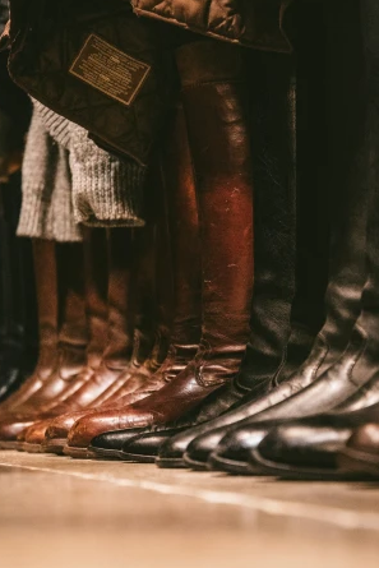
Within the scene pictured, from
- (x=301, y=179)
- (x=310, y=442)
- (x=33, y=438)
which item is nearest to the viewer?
(x=310, y=442)

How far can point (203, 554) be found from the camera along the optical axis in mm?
611

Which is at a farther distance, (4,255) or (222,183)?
(4,255)

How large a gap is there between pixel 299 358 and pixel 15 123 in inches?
74.2

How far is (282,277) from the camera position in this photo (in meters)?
1.53

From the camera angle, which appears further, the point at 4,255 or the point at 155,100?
the point at 4,255

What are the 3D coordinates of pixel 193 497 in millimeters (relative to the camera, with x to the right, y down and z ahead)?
(3, 156, 934)

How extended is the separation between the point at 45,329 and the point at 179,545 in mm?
2057

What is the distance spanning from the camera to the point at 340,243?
1.32 meters

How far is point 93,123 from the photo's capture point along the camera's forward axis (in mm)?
1740

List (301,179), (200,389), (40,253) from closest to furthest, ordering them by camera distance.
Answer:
(301,179) < (200,389) < (40,253)

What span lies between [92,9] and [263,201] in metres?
0.41

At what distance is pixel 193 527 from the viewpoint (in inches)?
28.6

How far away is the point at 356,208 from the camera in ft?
4.30

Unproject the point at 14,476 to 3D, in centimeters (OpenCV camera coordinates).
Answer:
(-17, 19, 123)

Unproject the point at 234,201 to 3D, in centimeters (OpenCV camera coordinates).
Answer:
(6, -11, 164)

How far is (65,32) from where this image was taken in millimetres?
1734

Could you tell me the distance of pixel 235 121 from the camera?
164cm

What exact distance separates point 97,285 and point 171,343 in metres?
0.64

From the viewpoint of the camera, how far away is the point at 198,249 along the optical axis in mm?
1825

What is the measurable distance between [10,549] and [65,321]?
1.98 meters

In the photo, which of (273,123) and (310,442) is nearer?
(310,442)

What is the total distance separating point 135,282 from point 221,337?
64cm
